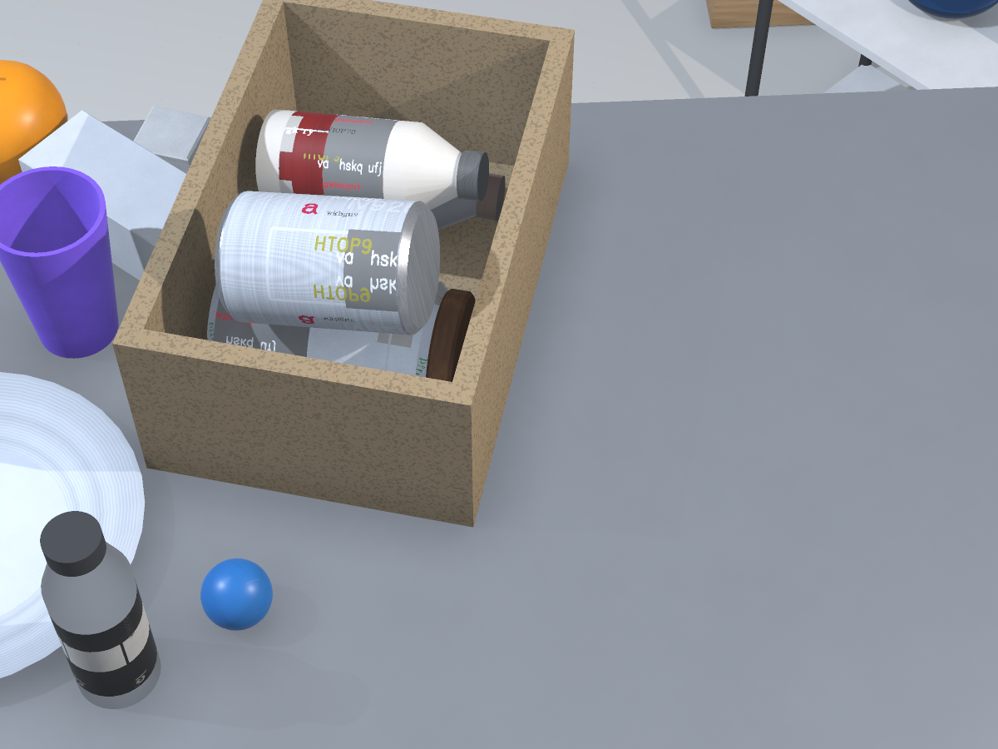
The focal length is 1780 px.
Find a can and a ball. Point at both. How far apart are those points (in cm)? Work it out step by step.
Can: at (328, 261), depth ≈ 95.7 cm
Ball: at (236, 594), depth ≈ 96.9 cm
Offset in the image plane ≈ 18.7 cm
Depth offset = 96.9 - 95.7 = 1.2 cm
Straight-line distance = sqrt(offset in the image plane^2 + depth offset^2) = sqrt(18.7^2 + 1.2^2) = 18.7 cm
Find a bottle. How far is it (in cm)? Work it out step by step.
Position in the image: (364, 159)
Opposite edges: (257, 147), (488, 173)
Span in the image = sqrt((488 - 257)^2 + (173 - 147)^2) = 232 px
Actual span ≈ 14.2 cm
Distance from the camera = focal length * actual span / span in the image = 1780 * 14.2 / 232 = 108.9 cm
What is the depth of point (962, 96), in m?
1.256
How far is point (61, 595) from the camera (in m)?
0.884
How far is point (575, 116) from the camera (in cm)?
124.4
